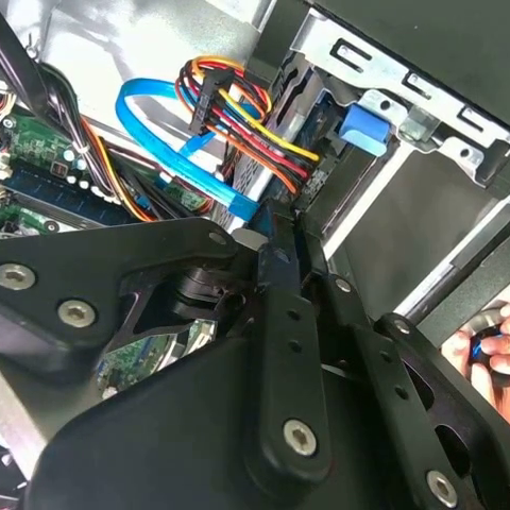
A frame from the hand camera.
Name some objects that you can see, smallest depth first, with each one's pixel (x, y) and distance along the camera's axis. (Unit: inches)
- multicolored power cable: [289, 163]; 6.1 in
- black cable bundle: [63, 97]; 8.7 in
- black cable bundle: [164, 206]; 10.4 in
- green circuit board: [32, 141]; 11.6 in
- green circuit board: [124, 367]; 17.3 in

